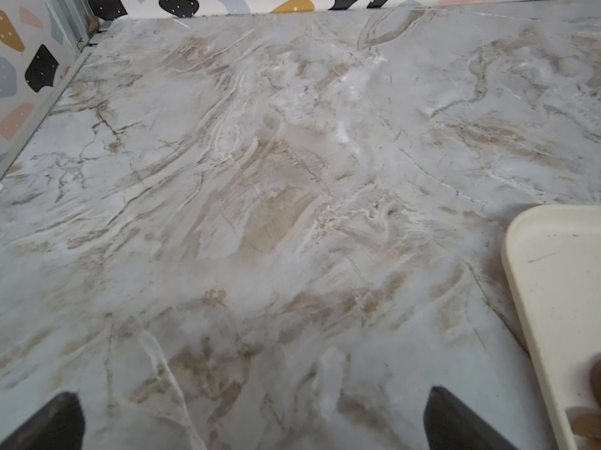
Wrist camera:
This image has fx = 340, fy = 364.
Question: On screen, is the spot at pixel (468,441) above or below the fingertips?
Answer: In the picture, the spot at pixel (468,441) is below the fingertips.

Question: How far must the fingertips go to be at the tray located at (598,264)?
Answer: I'd put it at 0.194m.

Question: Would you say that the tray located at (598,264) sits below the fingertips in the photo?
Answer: No.

